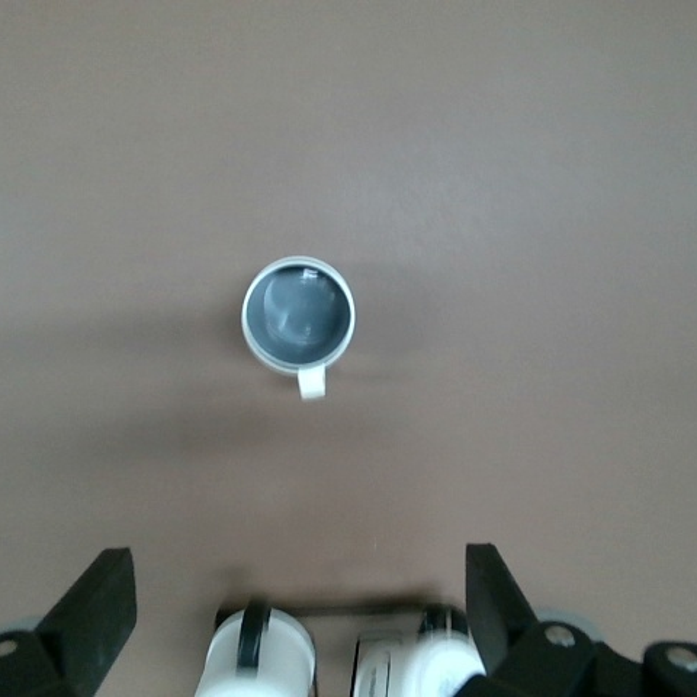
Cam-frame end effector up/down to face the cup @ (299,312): up
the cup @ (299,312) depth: 19.4 inches
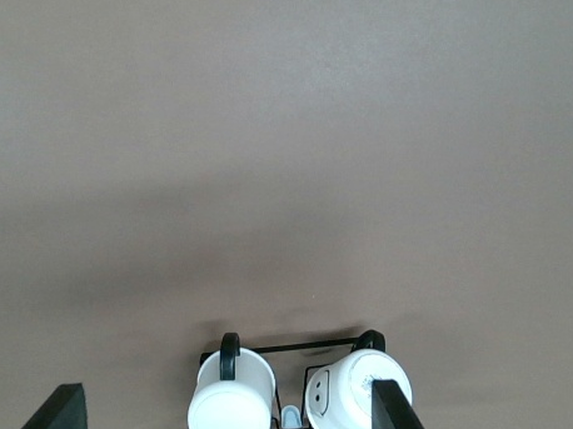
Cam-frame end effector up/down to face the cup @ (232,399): down
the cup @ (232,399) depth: 19.1 inches
